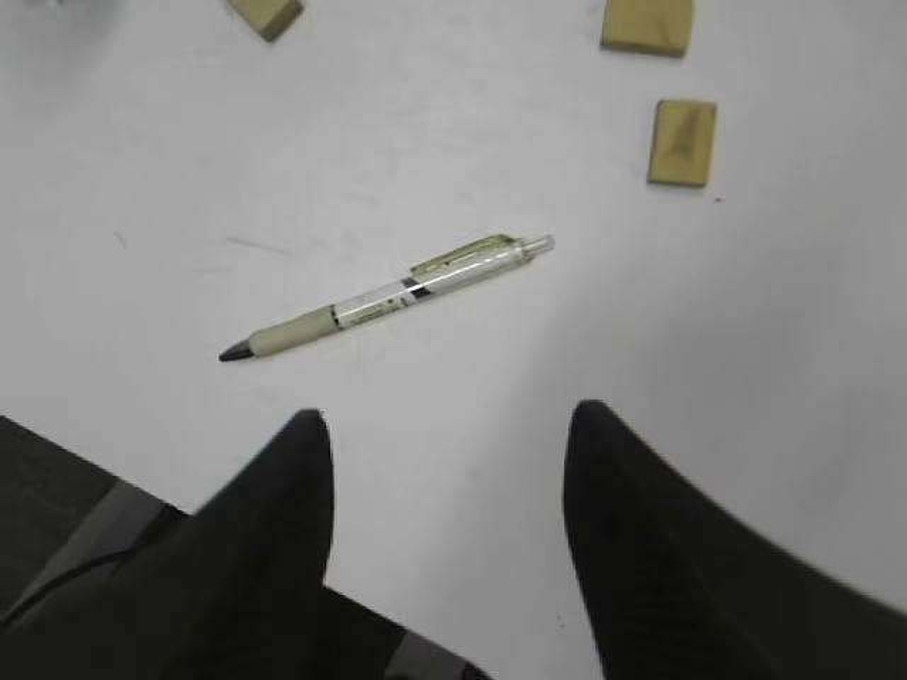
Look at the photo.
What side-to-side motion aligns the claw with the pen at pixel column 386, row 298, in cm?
Left: 2.3 cm
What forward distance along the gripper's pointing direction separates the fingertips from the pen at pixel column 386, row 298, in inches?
Roughly 6.2 in
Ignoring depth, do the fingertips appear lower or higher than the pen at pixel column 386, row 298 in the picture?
Lower
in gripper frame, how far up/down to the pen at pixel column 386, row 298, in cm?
Down: 3.7 cm
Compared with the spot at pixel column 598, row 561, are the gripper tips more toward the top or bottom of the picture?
Top
